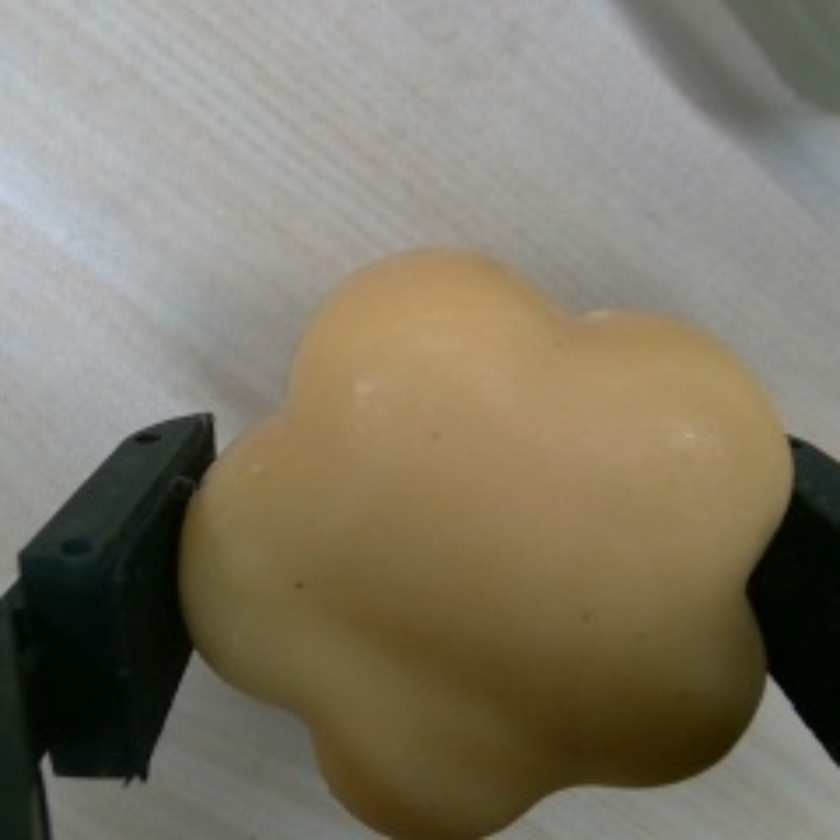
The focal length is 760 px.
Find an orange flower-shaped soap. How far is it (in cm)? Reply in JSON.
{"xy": [488, 540], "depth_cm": 6.4}
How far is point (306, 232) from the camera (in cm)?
12.3
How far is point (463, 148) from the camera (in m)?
0.120
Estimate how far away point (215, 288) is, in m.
0.124
